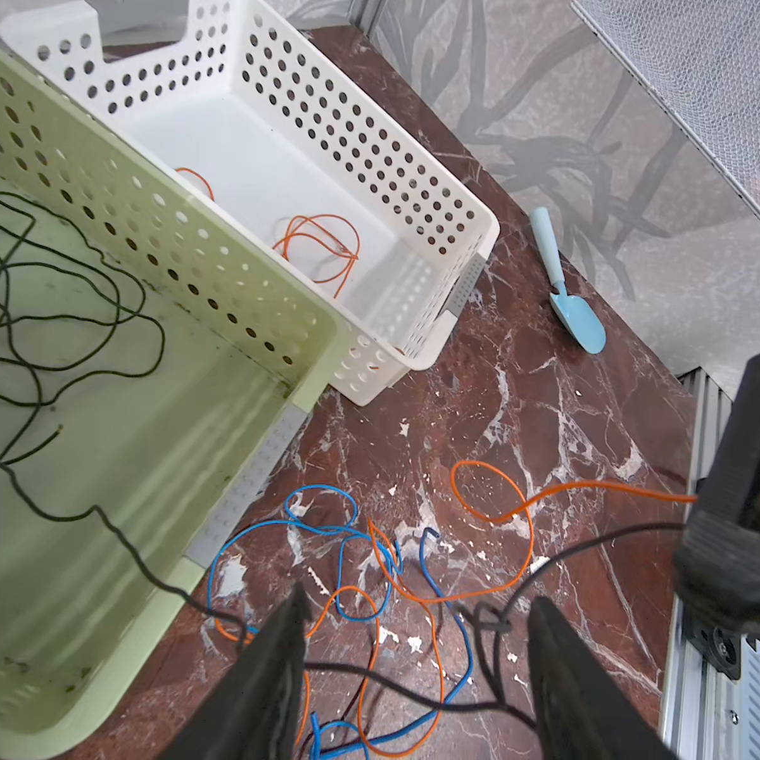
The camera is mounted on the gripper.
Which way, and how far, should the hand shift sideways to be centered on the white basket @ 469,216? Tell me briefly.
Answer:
That's 2.0 inches to the right.
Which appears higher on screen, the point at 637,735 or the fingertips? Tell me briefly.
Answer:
In the picture, the fingertips appear higher than the point at 637,735.
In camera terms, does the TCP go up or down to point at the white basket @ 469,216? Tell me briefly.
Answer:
Up, in the image.
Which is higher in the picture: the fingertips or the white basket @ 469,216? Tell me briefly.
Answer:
In the picture, the white basket @ 469,216 appears higher than the fingertips.
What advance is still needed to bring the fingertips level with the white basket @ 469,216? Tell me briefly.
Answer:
14.5 inches along the approach axis.
